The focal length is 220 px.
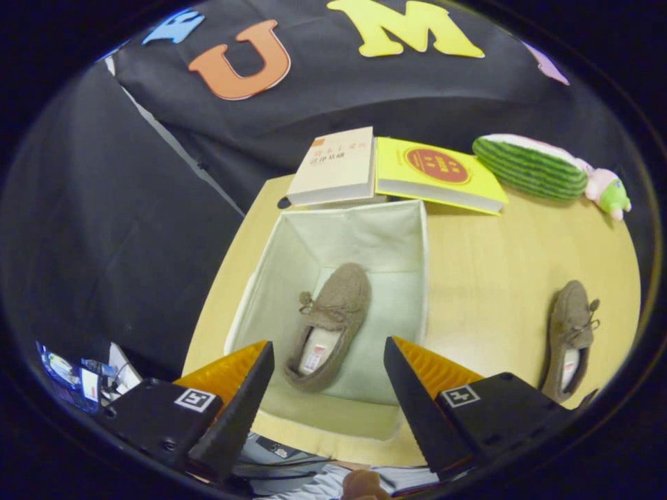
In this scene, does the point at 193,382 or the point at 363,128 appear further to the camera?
the point at 363,128

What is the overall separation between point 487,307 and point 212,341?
51.0 cm

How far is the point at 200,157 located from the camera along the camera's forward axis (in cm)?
74.9

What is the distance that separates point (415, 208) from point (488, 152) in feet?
1.08

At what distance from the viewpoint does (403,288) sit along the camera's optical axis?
1.087 ft

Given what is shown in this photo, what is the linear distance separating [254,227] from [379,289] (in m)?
0.41

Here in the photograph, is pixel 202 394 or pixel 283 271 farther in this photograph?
pixel 283 271

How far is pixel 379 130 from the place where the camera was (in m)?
0.54

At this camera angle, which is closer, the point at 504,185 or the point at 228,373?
the point at 228,373

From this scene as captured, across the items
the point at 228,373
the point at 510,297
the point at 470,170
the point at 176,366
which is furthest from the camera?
the point at 176,366

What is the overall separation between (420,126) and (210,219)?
89.7 centimetres

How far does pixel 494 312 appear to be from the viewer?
255 mm

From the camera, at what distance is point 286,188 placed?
705 millimetres

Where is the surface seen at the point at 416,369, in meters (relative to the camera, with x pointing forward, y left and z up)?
(0.095, -0.044, -0.072)

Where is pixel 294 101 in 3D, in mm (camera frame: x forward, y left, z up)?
(498, 106, 496)

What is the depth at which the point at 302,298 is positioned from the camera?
0.33 meters

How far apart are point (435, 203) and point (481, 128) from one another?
0.35 m

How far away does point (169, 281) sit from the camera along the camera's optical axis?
72.1 cm

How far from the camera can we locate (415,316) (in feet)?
0.97

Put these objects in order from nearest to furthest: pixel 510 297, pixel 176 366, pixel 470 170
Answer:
pixel 510 297 → pixel 470 170 → pixel 176 366

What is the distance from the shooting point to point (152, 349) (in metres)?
0.60

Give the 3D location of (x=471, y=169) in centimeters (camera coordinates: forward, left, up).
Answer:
(37.4, -29.1, 19.3)

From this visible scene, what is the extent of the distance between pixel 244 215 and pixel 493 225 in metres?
1.02
